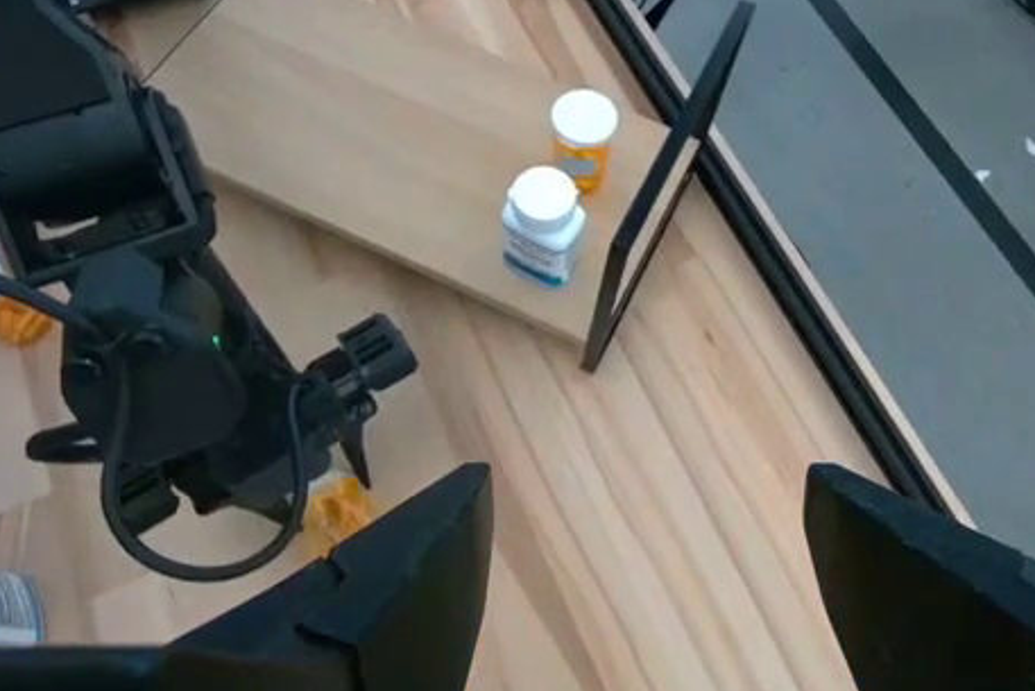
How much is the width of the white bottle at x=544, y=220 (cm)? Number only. 5.1
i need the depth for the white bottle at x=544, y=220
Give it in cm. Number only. 44.6
